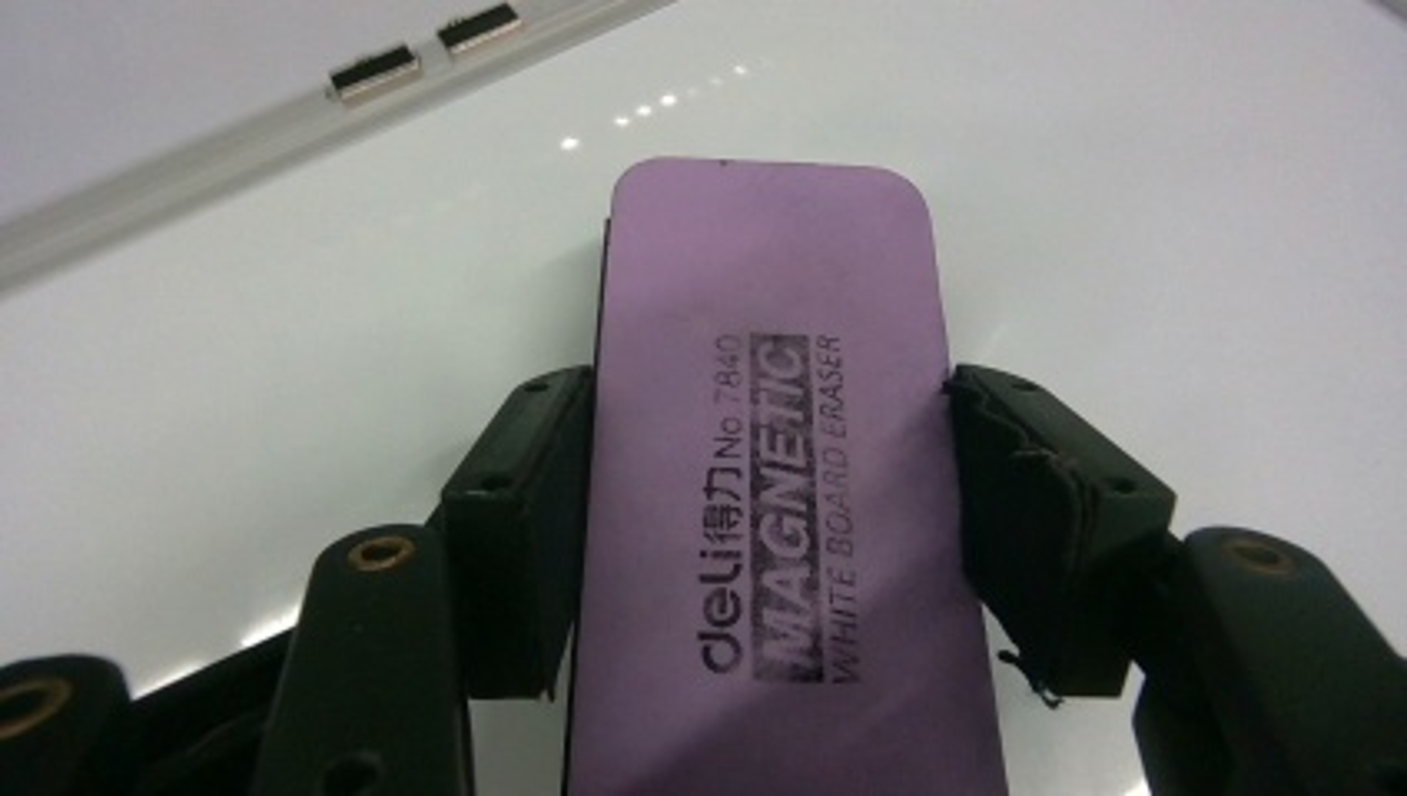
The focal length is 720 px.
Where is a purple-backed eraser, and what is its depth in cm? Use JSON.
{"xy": [784, 674], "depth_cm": 7.6}
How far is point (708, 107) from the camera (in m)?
0.158
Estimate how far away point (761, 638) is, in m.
0.077
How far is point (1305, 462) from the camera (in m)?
0.128
